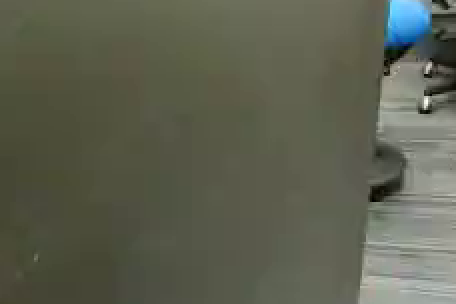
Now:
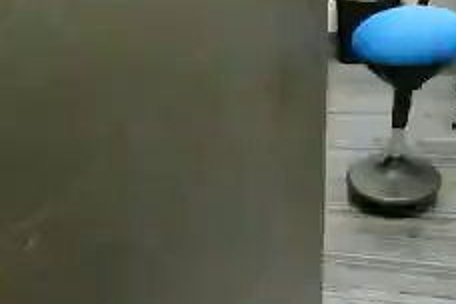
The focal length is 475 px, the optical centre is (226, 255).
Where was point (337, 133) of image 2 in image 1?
hidden
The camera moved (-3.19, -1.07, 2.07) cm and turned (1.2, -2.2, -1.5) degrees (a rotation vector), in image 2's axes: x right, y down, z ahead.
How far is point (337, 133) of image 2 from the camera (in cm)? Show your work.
In image 1: hidden, so can't triangulate
Depth by eye: about 210.8 cm
